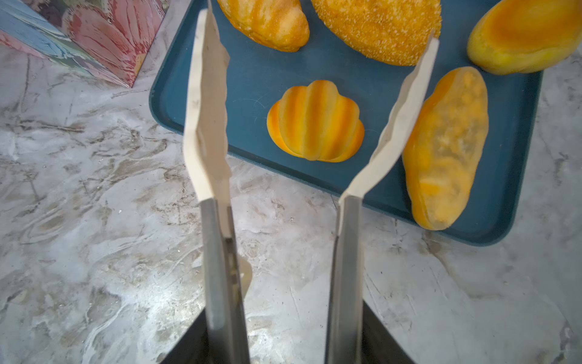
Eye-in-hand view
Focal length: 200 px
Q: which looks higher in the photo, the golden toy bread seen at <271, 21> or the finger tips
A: the golden toy bread seen at <271, 21>
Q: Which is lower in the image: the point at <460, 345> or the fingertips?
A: the point at <460, 345>
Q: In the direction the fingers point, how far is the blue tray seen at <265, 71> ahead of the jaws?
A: 19.1 cm
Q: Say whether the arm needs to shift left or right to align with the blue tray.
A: left
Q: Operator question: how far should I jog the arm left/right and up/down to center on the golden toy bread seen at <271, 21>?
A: 1.1 cm left; 12.7 cm up
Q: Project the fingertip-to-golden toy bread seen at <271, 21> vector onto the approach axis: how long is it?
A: 18.2 cm
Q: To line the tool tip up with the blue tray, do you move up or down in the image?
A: up
